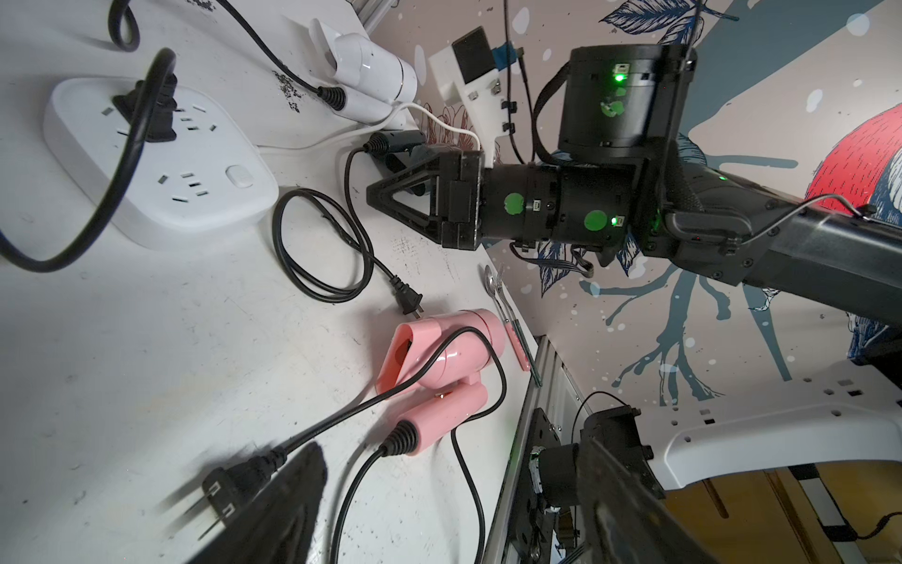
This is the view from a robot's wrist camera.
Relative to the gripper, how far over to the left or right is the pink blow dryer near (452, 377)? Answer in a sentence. Compared with the fingertips, the pink blow dryer near (452, 377) sits off to the side by 0.4 cm to the right.
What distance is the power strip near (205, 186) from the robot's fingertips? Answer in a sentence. Measured from the fingertips, the power strip near (205, 186) is 21.7 cm away.
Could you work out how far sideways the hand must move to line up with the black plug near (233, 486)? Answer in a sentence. To be in line with the black plug near (233, 486), the fingertips should slide 11.2 cm to the left.
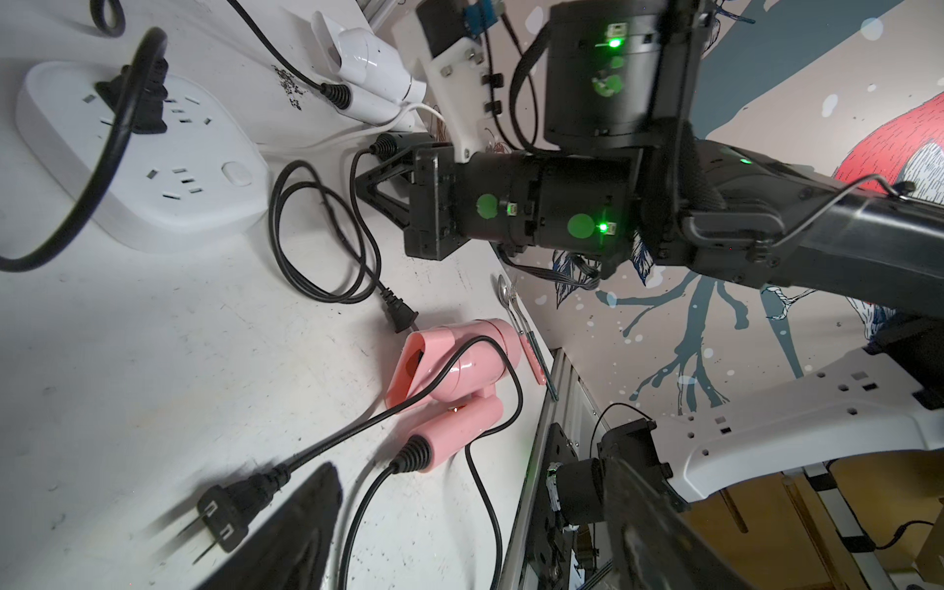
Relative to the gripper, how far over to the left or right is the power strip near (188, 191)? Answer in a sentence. Compared with the fingertips, the power strip near (188, 191) sits off to the side by 16.1 cm to the left.
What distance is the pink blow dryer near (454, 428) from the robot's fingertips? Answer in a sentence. Measured from the fingertips, the pink blow dryer near (454, 428) is 20.2 cm away.
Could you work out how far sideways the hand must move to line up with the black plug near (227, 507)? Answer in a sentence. To be in line with the black plug near (227, 507), the fingertips should slide 11.4 cm to the left.
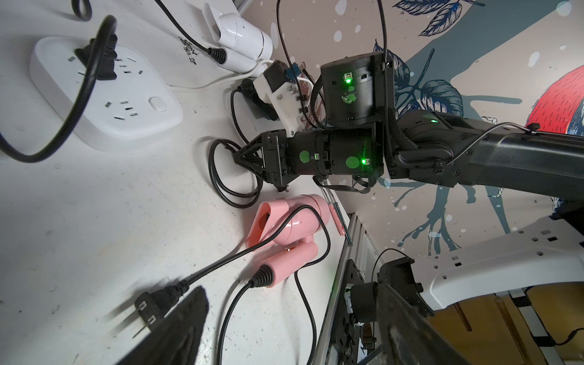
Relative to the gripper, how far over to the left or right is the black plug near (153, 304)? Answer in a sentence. Compared with the fingertips, the black plug near (153, 304) sits off to the side by 10.9 cm to the left.
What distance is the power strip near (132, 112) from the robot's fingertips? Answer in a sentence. Measured from the fingertips, the power strip near (132, 112) is 21.5 cm away.
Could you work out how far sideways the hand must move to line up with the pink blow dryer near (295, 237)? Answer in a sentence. To be in line with the pink blow dryer near (295, 237), the fingertips should slide 0.7 cm to the right.
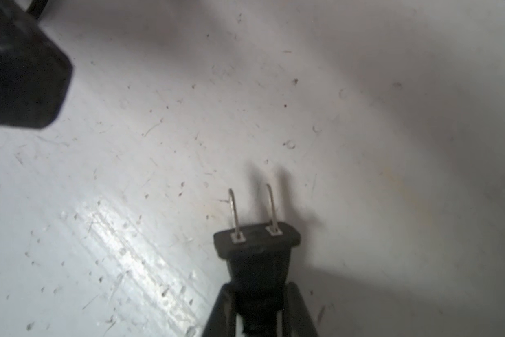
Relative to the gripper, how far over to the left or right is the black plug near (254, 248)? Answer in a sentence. Compared with the fingertips, the black plug near (254, 248) sits off to the side by 0.2 cm to the left.
